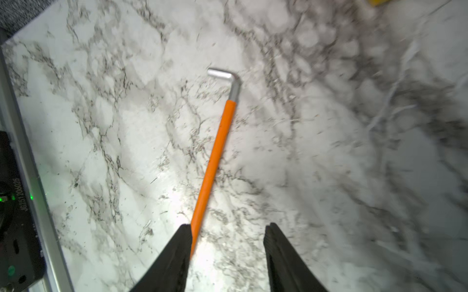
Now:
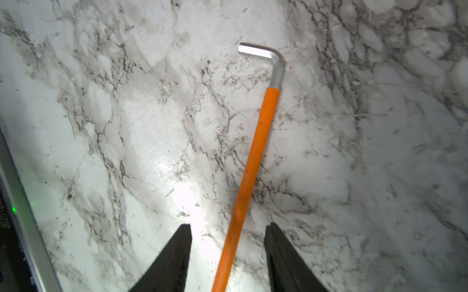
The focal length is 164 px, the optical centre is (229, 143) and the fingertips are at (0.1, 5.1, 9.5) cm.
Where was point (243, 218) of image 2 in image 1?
[208, 199]
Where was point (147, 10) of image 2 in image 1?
[143, 43]
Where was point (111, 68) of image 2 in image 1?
[114, 86]
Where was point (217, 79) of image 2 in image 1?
[192, 94]
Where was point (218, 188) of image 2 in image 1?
[190, 176]
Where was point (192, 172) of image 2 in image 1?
[171, 164]
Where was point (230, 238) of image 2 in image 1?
[196, 213]
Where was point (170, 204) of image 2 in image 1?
[153, 189]
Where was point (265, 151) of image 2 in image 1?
[225, 148]
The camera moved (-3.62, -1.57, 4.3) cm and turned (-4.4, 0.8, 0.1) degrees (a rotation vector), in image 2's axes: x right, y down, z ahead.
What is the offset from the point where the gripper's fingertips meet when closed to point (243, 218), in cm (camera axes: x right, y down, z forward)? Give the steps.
In image 1: (208, 199)
Lens distortion: small
Without the rotation = (208, 199) rotated by (4.4, -0.8, -0.1) degrees = (206, 185)
Shift in x = 206 - 243 = -37 px
Pixels from centre = 206 - 229 = -23 px
Depth = (focal length * move right - pixels from centre * move ahead) / shift = (164 * (-3.62) - (-23) * 4.3) / (-37) = (-593.68 - (-98.9)) / (-37) = -494.78 / (-37) = 13.4 cm
Right of the camera: about 1.2 cm
Down from the camera: about 5.7 cm
From the fingertips = (right, down, depth) - fingertips = (1.2, 5.7, 13.4) - (0.1, 5.1, 9.5) = (1.1, 0.6, 3.9) cm
Between the fingers? no
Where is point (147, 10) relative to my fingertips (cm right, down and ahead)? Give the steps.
In image 1: (143, 43)
Lens distortion: small, but non-square pixels can throw off triangulation
Depth by eye: about 16.5 cm
Right of the camera: about -8.2 cm
Down from the camera: about -12.5 cm
From the fingertips = (right, down, depth) - fingertips = (-8.2, -12.5, 16.5) - (0.1, 5.1, 9.5) = (-8.3, -17.6, 7.0) cm
Between the fingers? no
